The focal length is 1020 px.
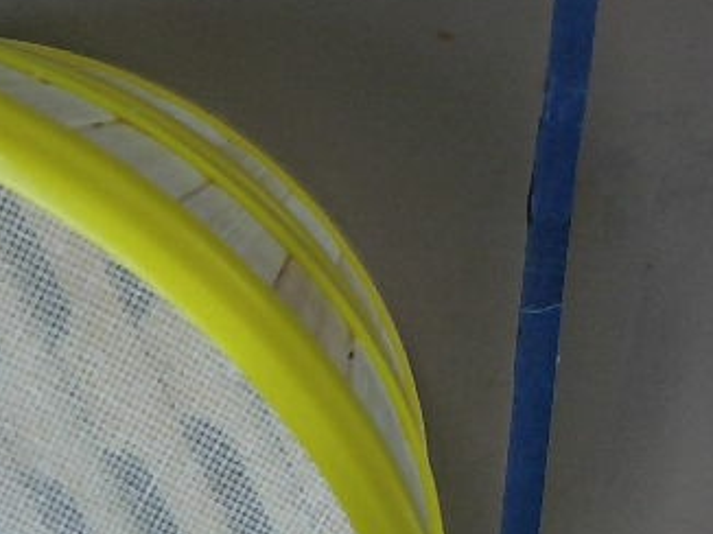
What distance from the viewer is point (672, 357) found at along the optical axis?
0.25 metres

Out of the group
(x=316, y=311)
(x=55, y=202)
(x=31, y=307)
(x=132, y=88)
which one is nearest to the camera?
(x=55, y=202)

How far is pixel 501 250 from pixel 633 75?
0.164 ft

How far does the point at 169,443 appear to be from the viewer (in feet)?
0.55

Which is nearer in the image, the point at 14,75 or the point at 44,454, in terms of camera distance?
the point at 14,75

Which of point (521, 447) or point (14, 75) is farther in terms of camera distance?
point (521, 447)

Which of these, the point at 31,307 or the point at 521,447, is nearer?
the point at 31,307

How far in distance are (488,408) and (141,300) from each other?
0.394 ft

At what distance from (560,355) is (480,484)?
0.129ft

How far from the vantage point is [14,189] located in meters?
0.12

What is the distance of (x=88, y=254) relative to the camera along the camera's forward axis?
0.16 metres

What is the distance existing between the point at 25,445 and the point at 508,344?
123 millimetres

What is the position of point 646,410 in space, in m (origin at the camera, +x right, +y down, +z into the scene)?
(0.073, 0.036, 0.253)

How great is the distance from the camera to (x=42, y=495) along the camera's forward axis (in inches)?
6.84

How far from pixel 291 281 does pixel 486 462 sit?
0.13 meters

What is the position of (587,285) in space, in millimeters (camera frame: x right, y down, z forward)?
(56, 5, 248)

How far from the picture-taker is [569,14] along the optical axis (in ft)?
0.78

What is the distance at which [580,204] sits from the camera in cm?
24.4

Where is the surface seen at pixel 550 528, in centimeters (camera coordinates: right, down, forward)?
(5.0, 6.8, 26.0)

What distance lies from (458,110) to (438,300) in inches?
1.80

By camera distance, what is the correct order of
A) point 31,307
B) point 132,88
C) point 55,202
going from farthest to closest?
point 132,88
point 31,307
point 55,202

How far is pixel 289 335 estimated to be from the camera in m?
0.13

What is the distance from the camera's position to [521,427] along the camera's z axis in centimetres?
25.5
